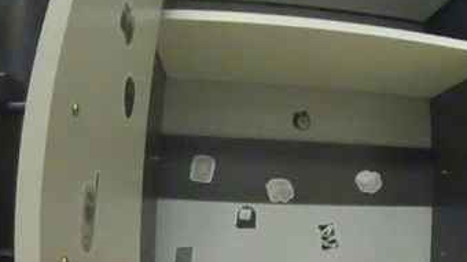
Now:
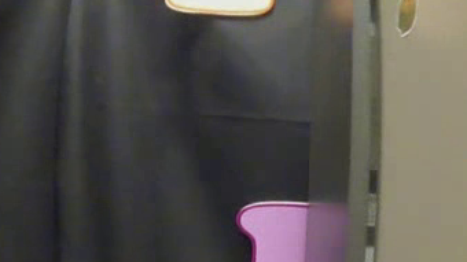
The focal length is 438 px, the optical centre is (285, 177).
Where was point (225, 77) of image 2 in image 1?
hidden
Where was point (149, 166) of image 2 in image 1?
hidden
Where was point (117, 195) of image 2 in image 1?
[9, 165]
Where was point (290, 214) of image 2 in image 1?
hidden
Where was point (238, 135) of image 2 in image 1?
hidden
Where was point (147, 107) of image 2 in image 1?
hidden
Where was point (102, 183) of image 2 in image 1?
out of view
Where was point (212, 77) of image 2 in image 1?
hidden
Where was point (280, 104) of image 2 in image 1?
hidden
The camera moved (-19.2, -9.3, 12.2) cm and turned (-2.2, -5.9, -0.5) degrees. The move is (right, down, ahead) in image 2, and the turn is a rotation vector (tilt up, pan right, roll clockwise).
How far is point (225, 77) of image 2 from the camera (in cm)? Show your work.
Same point in image 1: hidden, so can't triangulate
Estimated depth ≈ 66.6 cm
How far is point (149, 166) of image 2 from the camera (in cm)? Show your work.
Same point in image 1: hidden, so can't triangulate
Estimated depth ≈ 66.5 cm
